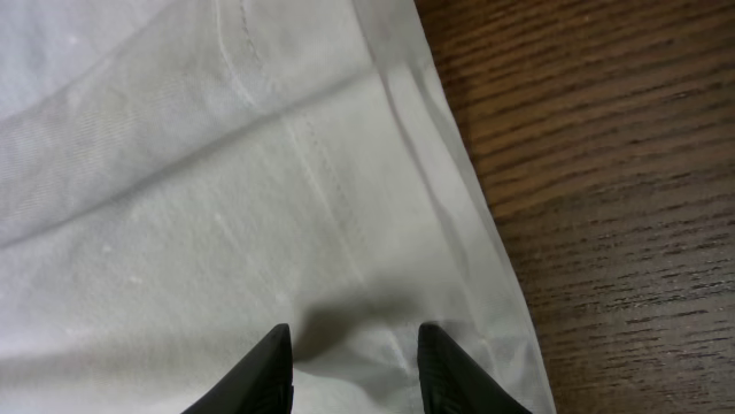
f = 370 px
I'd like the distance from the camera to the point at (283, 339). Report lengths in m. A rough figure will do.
That's 0.08m.

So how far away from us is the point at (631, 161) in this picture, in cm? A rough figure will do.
Around 8cm.

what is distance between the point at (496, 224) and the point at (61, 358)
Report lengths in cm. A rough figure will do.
Roughly 14cm.

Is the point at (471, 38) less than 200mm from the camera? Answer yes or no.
yes

